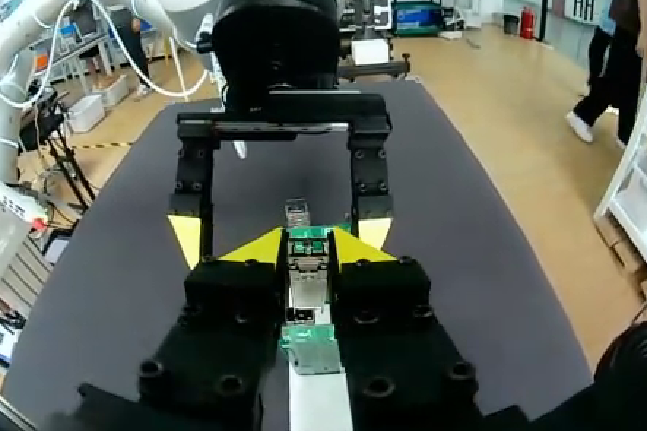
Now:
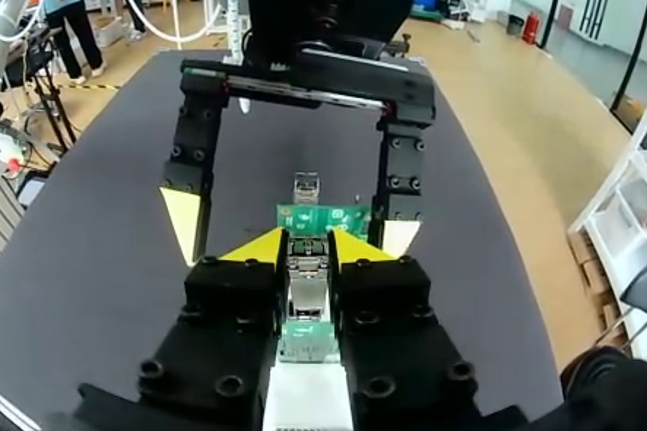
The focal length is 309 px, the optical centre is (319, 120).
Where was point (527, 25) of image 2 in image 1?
[523, 21]
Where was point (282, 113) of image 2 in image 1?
[285, 148]
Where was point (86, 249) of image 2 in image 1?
[113, 291]
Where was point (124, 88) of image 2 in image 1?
[136, 144]
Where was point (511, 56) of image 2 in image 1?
[512, 55]
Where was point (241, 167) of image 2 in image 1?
[250, 203]
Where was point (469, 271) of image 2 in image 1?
[478, 271]
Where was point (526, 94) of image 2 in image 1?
[532, 90]
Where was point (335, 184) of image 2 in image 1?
[339, 208]
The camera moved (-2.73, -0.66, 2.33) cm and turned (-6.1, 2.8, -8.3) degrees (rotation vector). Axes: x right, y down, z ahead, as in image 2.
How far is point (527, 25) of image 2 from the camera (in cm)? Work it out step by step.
Same point in image 1: (523, 21)
Lens distortion: too large to triangulate
Depth by eye ≈ 337.5 cm
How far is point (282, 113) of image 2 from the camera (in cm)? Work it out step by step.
Same point in image 1: (285, 148)
Lens distortion: small
With the camera's turn undone = (285, 148) rotated by (6.1, -2.8, 8.3) degrees = (268, 109)
Disparity in x = 268 - 282 = -14 px
Pixels from centre = 268 - 319 = -51 px
Depth = (focal length · move right - pixels from centre · move ahead) / disparity = (309 · (-2.73) - (-51) · 2.33) / (-14) = (-843.57 - (-118.83)) / (-14) = -724.74 / (-14) = 51.8 cm
